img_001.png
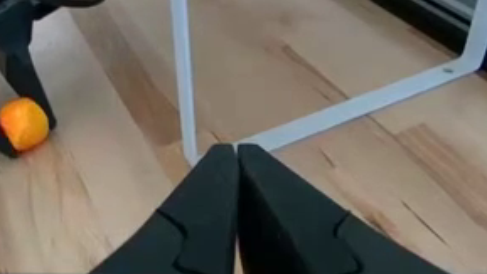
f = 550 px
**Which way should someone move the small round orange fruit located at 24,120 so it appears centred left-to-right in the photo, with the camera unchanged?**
Right

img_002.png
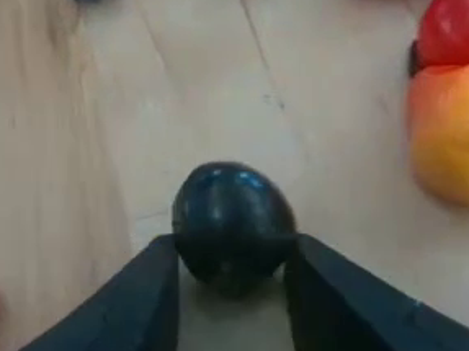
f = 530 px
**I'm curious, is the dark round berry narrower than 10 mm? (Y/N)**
N

